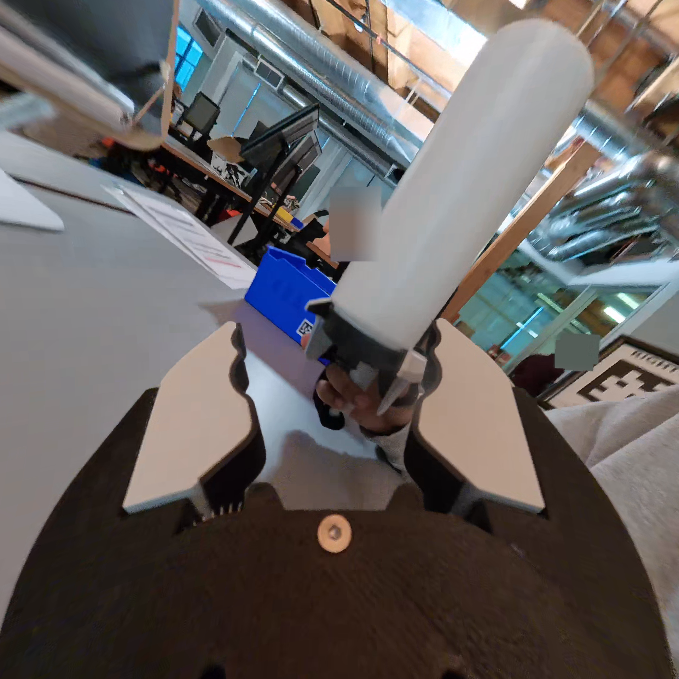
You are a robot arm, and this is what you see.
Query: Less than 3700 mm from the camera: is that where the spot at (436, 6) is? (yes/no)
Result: yes
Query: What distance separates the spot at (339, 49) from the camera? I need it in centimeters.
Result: 410.8 cm
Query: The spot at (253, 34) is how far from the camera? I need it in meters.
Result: 4.800 m
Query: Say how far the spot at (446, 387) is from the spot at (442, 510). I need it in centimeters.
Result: 3.3 cm
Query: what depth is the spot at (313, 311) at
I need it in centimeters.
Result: 21.3 cm
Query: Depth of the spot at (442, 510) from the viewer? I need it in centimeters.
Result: 6.9 cm
